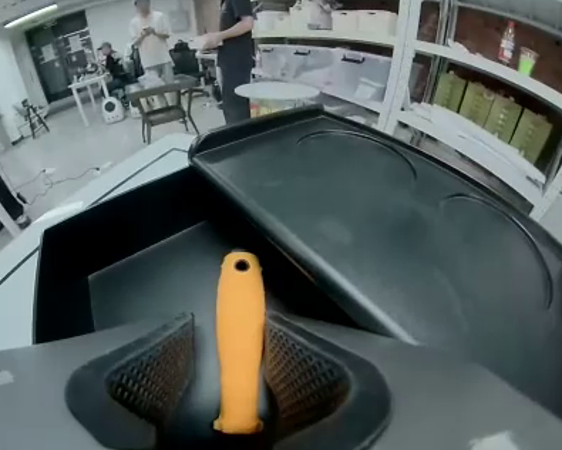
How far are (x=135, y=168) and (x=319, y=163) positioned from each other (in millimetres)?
243

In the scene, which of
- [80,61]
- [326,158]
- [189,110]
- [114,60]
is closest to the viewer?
[326,158]

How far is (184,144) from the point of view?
295 mm

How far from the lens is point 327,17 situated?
1.434 metres

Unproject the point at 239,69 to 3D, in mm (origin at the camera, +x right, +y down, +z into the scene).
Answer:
(-263, -1191, 1383)

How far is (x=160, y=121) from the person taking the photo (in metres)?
1.640

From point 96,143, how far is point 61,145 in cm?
71.4

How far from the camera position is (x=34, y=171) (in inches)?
57.26

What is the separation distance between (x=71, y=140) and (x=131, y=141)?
4.147 feet

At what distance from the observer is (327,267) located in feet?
0.308

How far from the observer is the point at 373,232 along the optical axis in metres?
0.108

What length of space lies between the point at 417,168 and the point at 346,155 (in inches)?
2.18

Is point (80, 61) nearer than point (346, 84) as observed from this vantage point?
No

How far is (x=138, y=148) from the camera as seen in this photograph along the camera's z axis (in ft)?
6.176

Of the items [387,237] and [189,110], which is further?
[189,110]

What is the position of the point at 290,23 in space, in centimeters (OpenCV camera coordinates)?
(19.7, -181.2, 152.7)

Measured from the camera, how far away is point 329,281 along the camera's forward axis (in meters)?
0.092

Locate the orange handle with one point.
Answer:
(238, 336)
